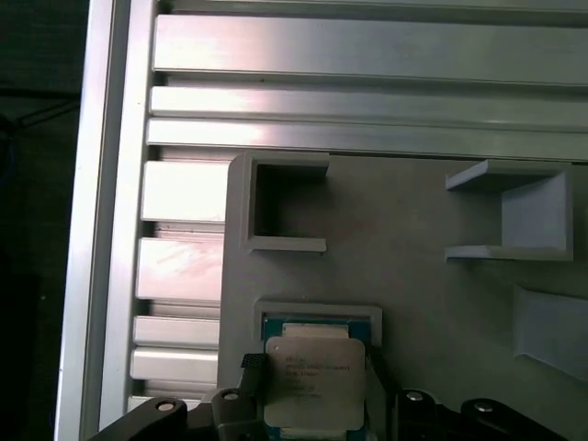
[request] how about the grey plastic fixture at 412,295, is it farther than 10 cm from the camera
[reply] yes
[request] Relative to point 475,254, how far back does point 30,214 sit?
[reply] 89.3 cm
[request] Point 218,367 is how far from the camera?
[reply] 17.5 cm
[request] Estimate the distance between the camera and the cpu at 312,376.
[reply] 15.2 cm
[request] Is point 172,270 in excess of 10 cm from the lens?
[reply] yes
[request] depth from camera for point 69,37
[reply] 108.6 cm
